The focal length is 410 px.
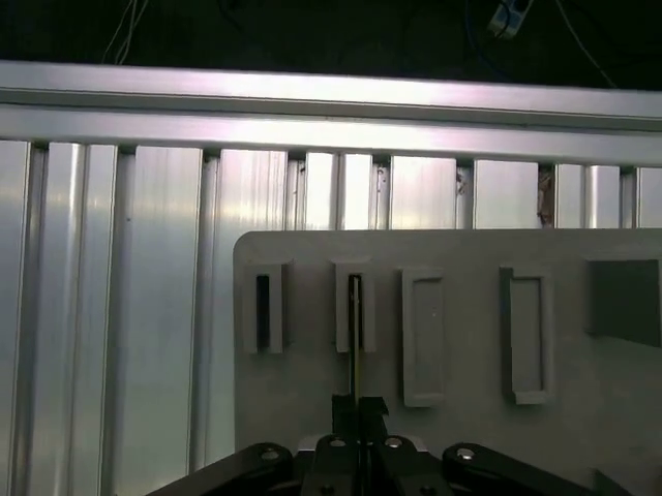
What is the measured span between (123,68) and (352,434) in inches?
7.41

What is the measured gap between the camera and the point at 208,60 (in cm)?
102.0

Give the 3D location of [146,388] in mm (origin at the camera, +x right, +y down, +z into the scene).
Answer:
(-84, 62, 187)

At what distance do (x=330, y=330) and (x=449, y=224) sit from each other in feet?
0.24

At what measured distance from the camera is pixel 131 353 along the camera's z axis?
18.8cm

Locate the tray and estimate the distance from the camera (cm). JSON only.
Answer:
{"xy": [289, 413], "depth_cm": 18.1}

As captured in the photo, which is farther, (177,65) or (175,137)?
(177,65)

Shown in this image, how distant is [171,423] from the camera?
0.612ft

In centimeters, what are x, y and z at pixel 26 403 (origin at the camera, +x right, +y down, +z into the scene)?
(-13.9, 6.9, 18.6)

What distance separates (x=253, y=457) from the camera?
102 millimetres

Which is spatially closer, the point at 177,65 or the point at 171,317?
the point at 171,317

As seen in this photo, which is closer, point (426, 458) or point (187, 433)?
point (426, 458)

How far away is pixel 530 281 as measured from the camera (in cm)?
17.7

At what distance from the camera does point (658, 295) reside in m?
0.15

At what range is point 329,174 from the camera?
0.19m

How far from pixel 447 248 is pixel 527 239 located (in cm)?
3.7

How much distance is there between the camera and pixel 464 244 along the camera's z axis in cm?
18.4

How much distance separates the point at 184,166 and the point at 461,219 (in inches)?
5.23
